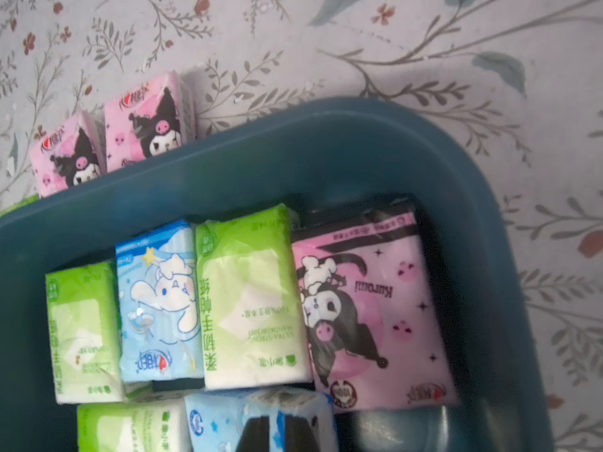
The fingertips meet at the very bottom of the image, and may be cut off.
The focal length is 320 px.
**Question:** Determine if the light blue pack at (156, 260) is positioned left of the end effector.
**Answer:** Yep

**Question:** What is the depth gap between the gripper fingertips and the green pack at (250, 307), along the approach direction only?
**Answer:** 53 millimeters in the pointing direction.

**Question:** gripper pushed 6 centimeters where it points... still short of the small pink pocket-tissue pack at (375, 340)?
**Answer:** Nope

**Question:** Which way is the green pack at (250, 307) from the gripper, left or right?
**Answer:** Hmm, left.

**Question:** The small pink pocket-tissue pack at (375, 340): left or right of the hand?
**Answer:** Right, as far as I can tell.

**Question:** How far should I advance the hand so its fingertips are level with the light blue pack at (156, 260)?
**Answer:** 81 millimeters from the fingertips.

